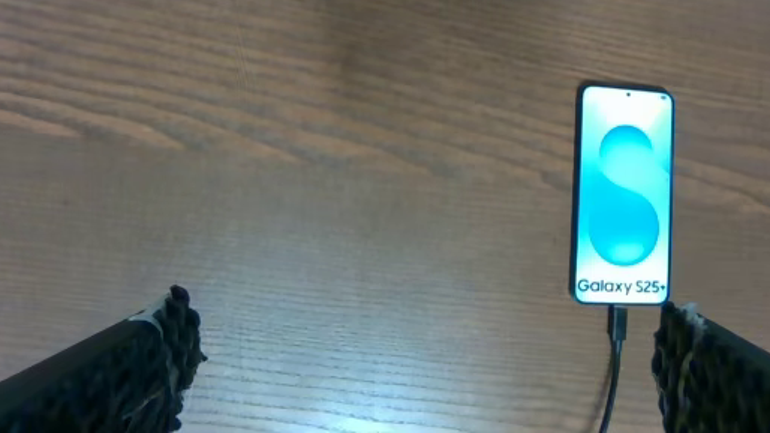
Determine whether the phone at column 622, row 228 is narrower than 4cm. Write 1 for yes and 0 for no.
0
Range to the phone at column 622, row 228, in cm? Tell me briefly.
From the lens, the phone at column 622, row 228 is about 35.1cm away.
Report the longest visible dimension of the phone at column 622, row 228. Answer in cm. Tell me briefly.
The actual length of the phone at column 622, row 228 is close to 15.7cm.
